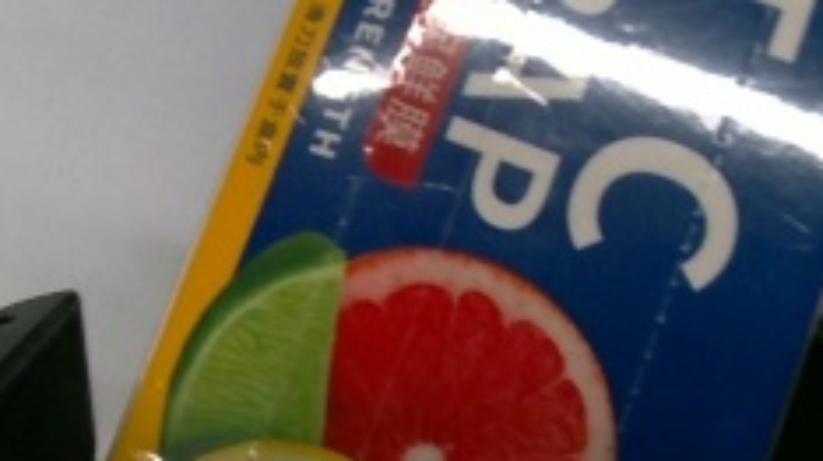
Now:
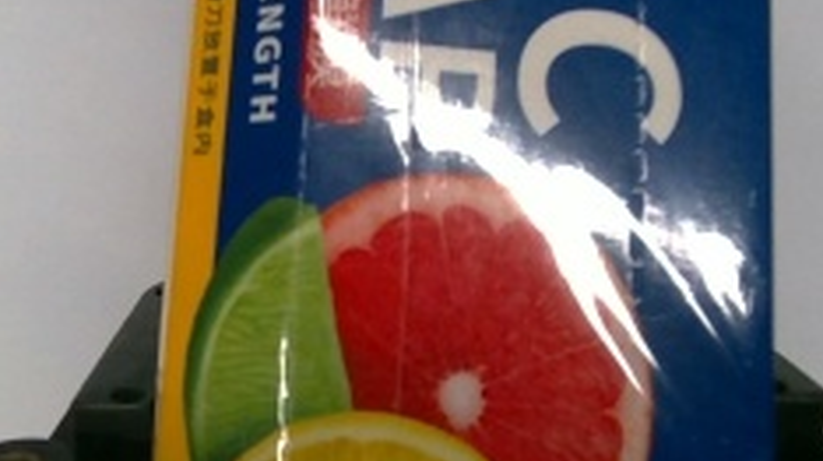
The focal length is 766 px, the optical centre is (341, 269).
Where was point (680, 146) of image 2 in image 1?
moved
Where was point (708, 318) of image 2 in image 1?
moved
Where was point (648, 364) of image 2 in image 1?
moved
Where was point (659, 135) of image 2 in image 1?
moved
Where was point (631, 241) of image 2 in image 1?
moved
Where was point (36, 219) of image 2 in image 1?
out of view
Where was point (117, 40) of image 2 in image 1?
out of view
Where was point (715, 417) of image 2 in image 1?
moved
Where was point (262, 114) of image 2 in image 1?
moved
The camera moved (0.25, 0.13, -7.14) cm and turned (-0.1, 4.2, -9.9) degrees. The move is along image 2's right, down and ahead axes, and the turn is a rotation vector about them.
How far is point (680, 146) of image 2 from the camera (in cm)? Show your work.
In image 1: it moved, so can't triangulate
Estimated depth ≈ 7.4 cm
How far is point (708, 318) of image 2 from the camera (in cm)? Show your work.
In image 1: it moved, so can't triangulate
Estimated depth ≈ 7.2 cm
